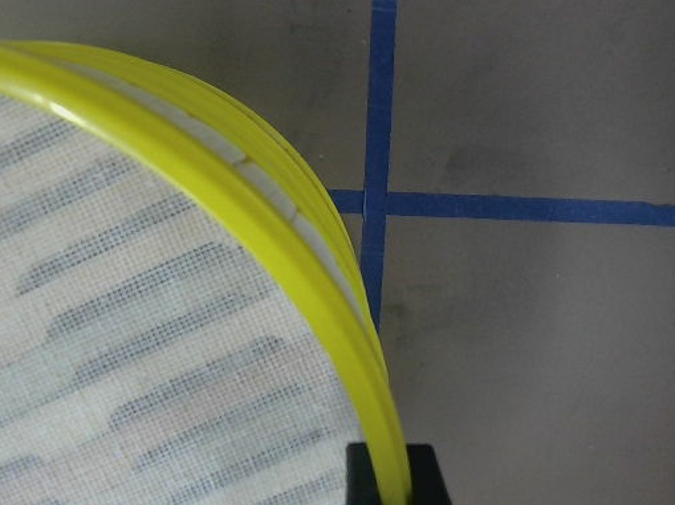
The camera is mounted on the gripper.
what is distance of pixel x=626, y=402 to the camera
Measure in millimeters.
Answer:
Close to 277 millimeters.
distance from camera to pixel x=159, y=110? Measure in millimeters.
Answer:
Close to 117 millimeters.
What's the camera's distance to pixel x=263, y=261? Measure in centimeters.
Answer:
Roughly 11.8 centimeters from the viewpoint.
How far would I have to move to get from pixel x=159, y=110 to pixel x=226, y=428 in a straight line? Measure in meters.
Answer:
It comes to 0.084 meters.
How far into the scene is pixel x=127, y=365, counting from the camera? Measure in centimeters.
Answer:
Around 15.5 centimeters.
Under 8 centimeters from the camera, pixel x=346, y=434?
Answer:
No
